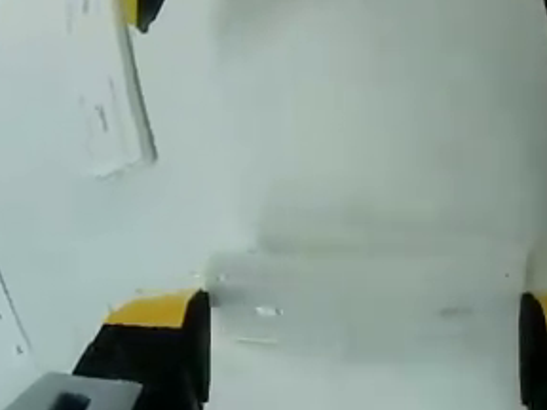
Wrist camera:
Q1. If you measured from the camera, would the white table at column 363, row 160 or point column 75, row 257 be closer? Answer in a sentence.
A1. Comparing the white table at column 363, row 160 with point column 75, row 257, the nearer to the camera is the white table at column 363, row 160.

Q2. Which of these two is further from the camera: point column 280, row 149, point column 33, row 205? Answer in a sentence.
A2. Of the pair point column 280, row 149 and point column 33, row 205, the one farther out is point column 33, row 205.

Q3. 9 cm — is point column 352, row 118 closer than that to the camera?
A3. no

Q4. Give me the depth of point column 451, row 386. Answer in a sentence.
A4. By my estimate, point column 451, row 386 is 13.9 cm from the camera.

